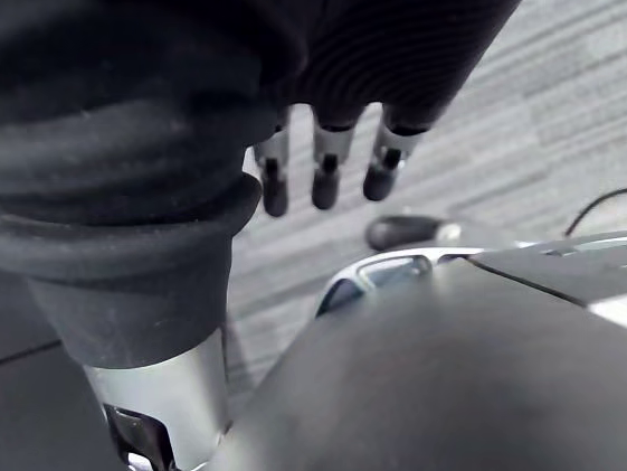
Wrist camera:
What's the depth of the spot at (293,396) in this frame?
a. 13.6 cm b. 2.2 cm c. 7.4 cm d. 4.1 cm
c
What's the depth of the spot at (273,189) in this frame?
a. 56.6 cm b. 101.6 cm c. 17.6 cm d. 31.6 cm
c
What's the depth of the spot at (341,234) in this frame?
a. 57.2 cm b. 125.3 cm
a
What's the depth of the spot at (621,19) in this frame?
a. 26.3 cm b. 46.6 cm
b
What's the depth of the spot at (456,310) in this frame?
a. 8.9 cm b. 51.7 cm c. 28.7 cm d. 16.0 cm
a
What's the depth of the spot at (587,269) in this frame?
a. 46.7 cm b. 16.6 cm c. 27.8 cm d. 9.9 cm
d
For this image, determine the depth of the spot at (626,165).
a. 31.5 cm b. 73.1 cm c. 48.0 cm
c
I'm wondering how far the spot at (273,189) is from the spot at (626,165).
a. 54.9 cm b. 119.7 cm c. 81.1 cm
a
